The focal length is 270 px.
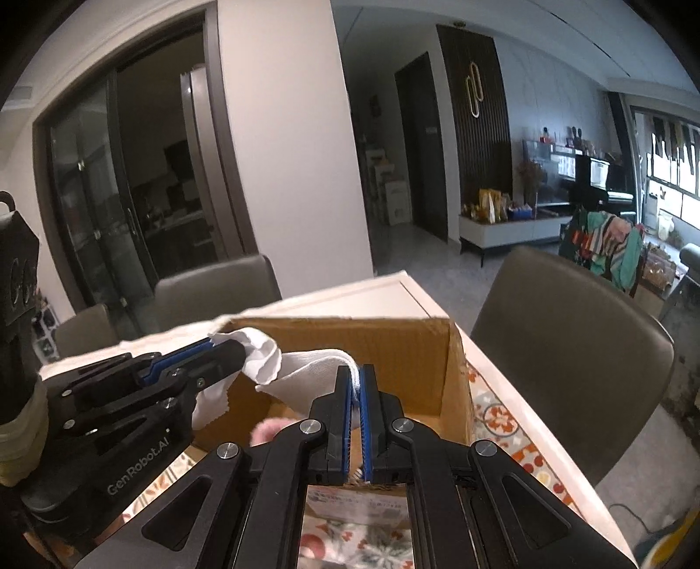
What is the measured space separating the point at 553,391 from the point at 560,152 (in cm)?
324.4

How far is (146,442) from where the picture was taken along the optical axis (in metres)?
0.063

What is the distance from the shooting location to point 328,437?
0.077m

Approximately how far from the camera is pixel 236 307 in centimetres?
61.5

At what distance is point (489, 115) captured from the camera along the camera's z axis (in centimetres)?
184.0

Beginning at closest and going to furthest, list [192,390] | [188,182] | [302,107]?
1. [192,390]
2. [302,107]
3. [188,182]

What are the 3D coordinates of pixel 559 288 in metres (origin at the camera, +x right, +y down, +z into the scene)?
(0.308, -0.020, 0.319)

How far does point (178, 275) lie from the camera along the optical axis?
61.1 cm

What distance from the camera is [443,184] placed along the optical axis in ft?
8.176

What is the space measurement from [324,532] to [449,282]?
2.065 m

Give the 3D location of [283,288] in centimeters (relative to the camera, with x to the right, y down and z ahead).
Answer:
(-39.3, -7.3, 148.3)

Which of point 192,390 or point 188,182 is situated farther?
point 188,182

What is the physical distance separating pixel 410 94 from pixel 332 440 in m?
3.429

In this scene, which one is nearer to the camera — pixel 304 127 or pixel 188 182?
pixel 304 127

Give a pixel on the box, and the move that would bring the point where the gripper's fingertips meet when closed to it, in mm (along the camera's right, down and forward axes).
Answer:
(411, 346), offset (52, 4, 110)

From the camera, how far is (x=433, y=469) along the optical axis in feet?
0.197

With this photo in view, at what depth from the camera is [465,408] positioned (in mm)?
149

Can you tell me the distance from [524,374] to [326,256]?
48.20 inches
